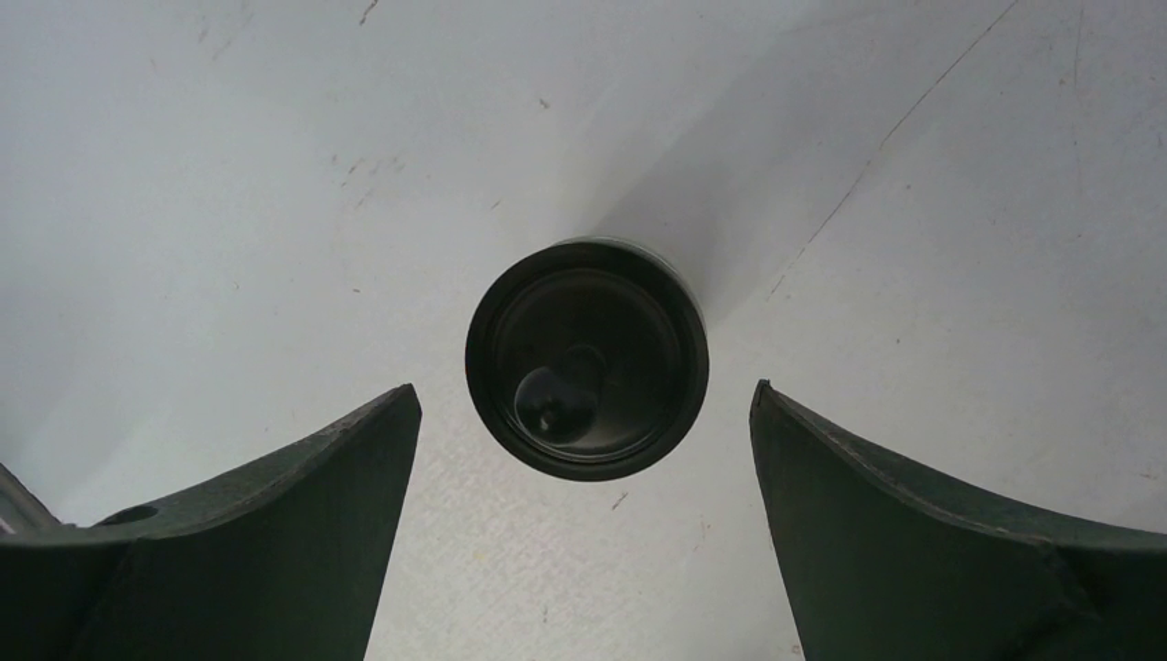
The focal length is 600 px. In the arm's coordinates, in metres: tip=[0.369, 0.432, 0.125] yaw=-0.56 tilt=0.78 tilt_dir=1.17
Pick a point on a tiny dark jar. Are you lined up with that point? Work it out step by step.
Tiny dark jar: at (585, 343)
Where the gripper would land if lowered straight down: (581, 397)
Offset right in the image ~ 0.003 m
Offset up in the image ~ 0.015 m
Image right, in the arm's axes = (cos(yaw), sin(yaw)) = (cos(-0.56), sin(-0.56)) = (0.847, -0.531)
Image up, in the arm's axes = (-sin(yaw), cos(yaw)) = (0.531, 0.847)
Move = offset right * image right + offset up * image up = 0.003 * (0.847, -0.531) + 0.015 * (0.531, 0.847) = (0.011, 0.011) m
Target = tip + move = (0.369, 0.432) + (0.011, 0.011) = (0.380, 0.443) m
Length of the move = sqrt(0.011**2 + 0.011**2) = 0.016 m
Lined up (within 0.02 m)? 0.016 < 0.02, so yes
